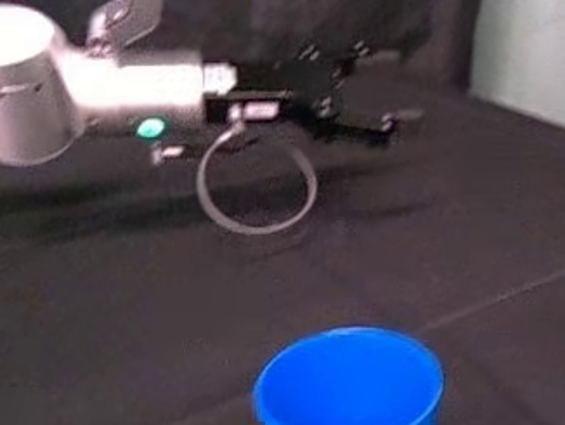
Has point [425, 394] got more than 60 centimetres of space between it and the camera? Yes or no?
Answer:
No
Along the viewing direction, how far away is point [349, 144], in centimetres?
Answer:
About 69.4 centimetres
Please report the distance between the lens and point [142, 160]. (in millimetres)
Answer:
About 703 millimetres
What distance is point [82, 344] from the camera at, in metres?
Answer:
About 0.418 metres
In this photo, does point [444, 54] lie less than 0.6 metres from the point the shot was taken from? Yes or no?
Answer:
No
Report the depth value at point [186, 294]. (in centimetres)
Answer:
About 45.9 centimetres
